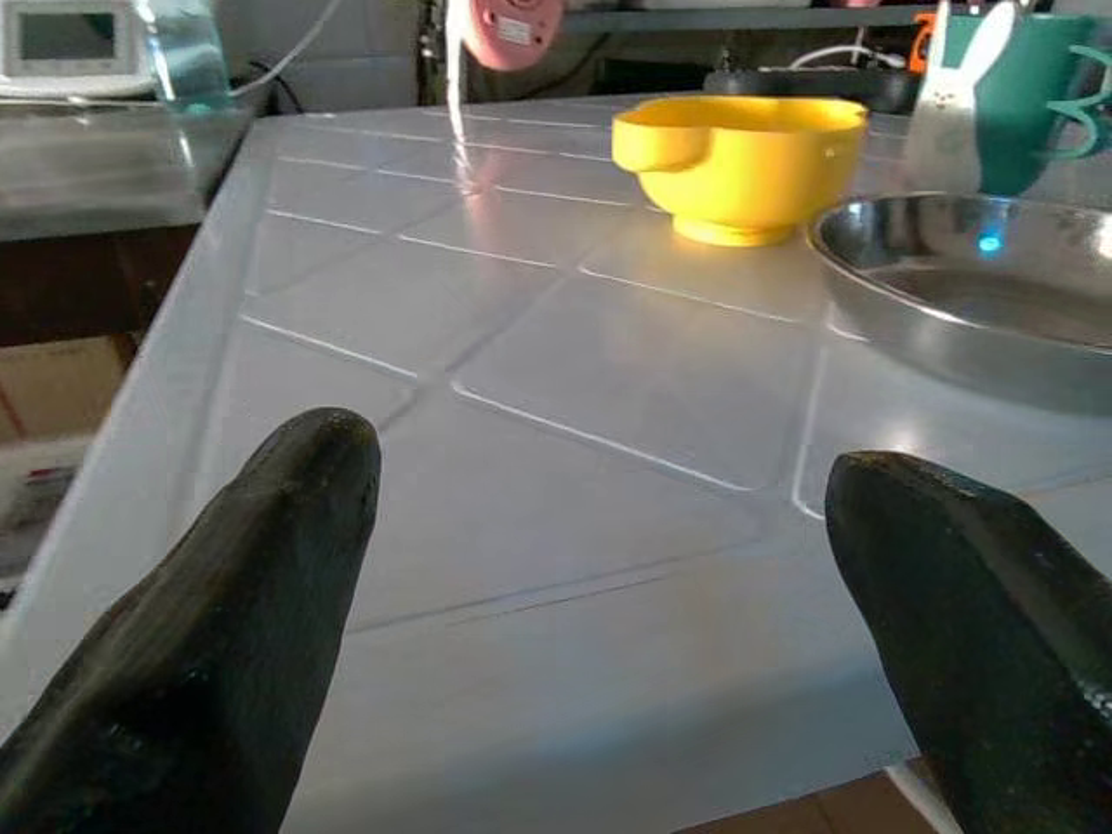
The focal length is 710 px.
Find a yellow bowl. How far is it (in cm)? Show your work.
Location: (742, 169)
Edges: (623, 167), (852, 175)
Apparent size = √((852 − 623)² + (175 − 167)²) = 229 px
Physical size ≈ 10.3 cm
Depth = focal length × physical size ÷ apparent size = 710 × 10.3 ÷ 229 = 31.9 cm
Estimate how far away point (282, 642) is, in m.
0.068
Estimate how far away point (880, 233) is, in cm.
29.7
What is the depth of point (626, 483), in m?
0.177
